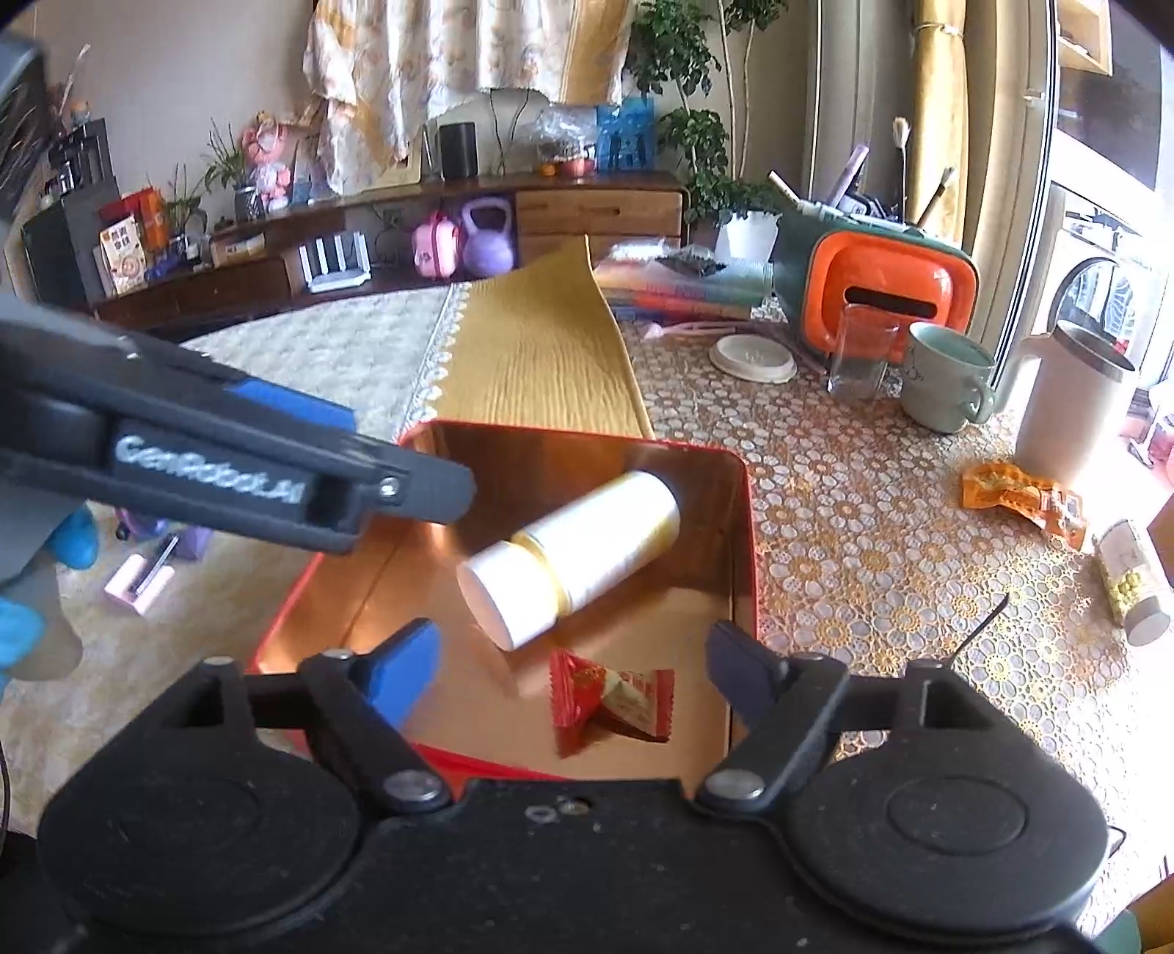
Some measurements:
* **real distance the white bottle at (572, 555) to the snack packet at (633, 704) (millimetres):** 67
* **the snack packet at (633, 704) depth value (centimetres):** 20.9
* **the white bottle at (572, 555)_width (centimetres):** 4.2
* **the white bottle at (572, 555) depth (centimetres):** 23.0
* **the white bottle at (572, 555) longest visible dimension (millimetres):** 106
